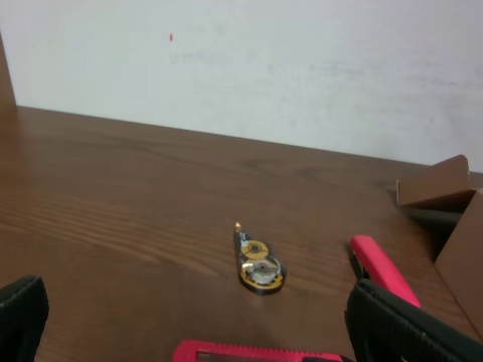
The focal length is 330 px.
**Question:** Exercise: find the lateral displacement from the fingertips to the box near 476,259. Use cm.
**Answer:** 25.7 right

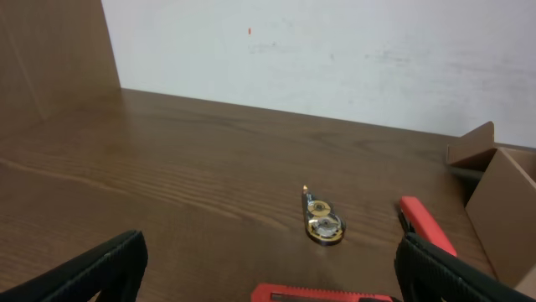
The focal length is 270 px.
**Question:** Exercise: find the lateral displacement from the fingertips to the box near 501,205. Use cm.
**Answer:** 26.0 right

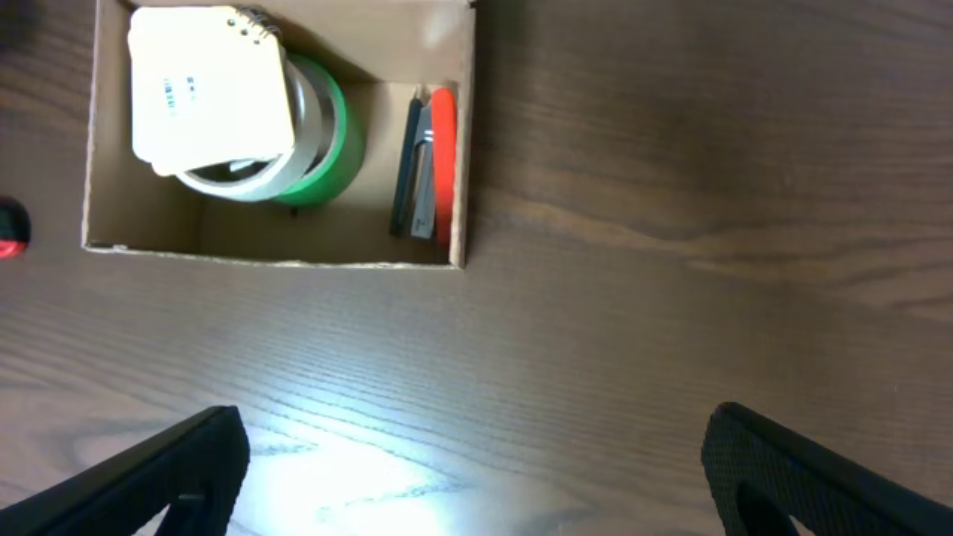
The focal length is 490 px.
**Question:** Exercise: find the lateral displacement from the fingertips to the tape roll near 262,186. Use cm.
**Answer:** 11.8 left

